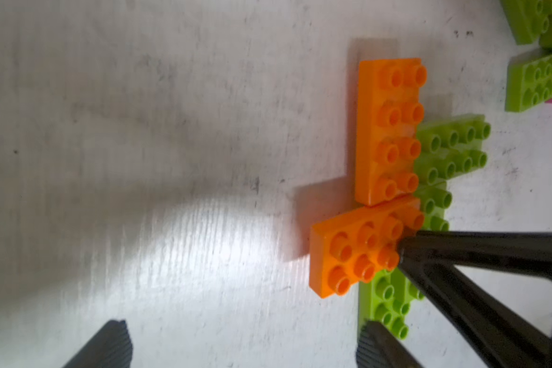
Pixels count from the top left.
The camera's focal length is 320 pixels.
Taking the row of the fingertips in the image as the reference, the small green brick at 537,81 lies above it.
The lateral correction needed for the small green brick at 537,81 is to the right.
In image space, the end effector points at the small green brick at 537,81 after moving up.
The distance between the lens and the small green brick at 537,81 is 22.7 cm.
